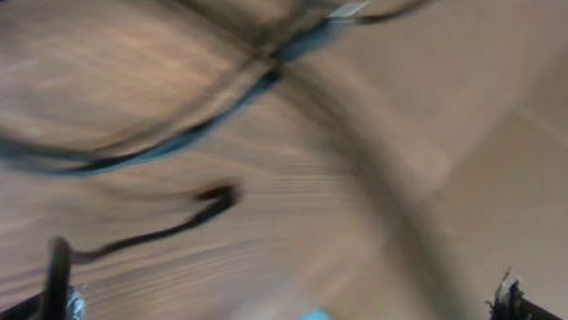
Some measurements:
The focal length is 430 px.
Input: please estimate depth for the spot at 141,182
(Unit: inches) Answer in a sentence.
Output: The range from the camera to the spot at 141,182 is 8.4 inches.
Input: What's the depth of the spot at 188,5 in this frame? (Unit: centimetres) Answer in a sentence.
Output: In this image, the depth of the spot at 188,5 is roughly 16.0 centimetres.
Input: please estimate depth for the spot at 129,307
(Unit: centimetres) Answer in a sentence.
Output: The distance from the camera to the spot at 129,307 is 30.0 centimetres.
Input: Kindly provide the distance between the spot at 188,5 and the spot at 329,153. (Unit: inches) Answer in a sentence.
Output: The spot at 329,153 lies at a distance from the spot at 188,5 of about 8.4 inches.
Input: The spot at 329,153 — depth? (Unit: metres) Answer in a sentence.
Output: From the viewpoint of this photo, the spot at 329,153 is 0.354 metres away.
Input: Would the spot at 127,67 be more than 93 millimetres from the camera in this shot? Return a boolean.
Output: true
